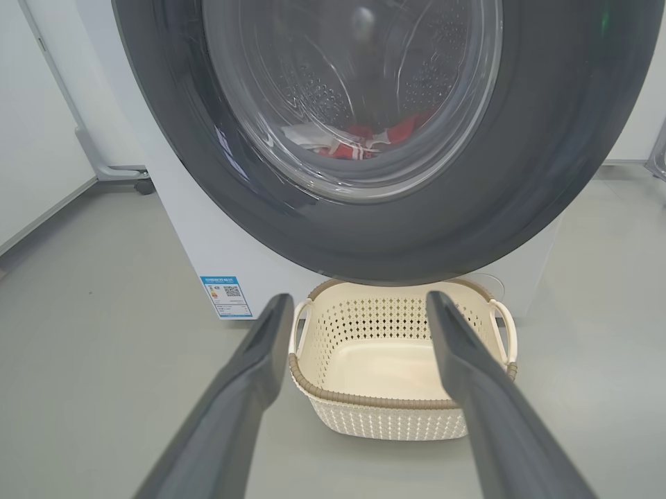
Prompt: Looking at this photo, is the point at <483, 77> or the point at <575, 382> farther from where the picture was taken?
Response: the point at <575, 382>

Prompt: In terms of distance from the camera, does the point at <143, 215> exceed the point at <400, 419>? Answer yes or no.
Response: yes

Prompt: Estimate depth: the point at <417, 19>.
Response: 375 mm

Prompt: How far apart, point to point, are the point at <417, 19> and the point at <616, 308>?
Response: 635 mm

Prompt: distance from camera to the point at <69, 449>?
Response: 502 mm

